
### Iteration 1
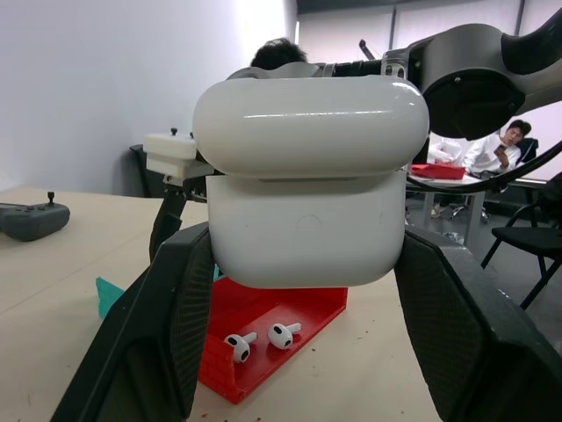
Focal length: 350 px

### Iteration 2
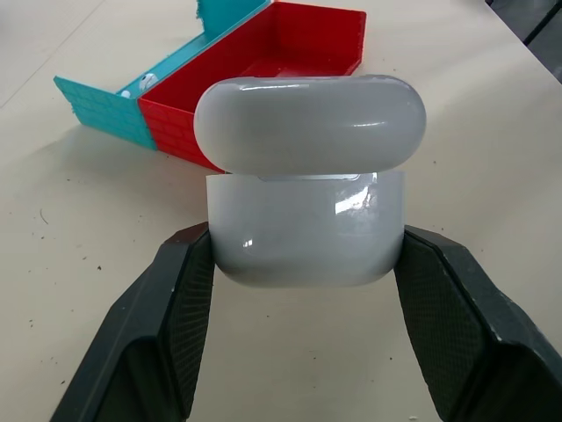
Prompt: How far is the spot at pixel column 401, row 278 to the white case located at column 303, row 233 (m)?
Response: 0.031m

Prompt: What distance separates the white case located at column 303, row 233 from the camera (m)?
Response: 0.082m

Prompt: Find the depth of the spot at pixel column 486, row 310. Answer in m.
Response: 0.060m

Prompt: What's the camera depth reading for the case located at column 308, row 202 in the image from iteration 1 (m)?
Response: 0.085m

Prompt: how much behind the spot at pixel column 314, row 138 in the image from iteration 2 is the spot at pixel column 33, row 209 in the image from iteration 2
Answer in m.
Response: 0.142m

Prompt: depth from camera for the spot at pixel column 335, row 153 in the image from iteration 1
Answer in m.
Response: 0.075m

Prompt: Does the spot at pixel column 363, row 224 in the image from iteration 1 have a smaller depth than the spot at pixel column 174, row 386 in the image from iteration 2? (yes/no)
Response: no

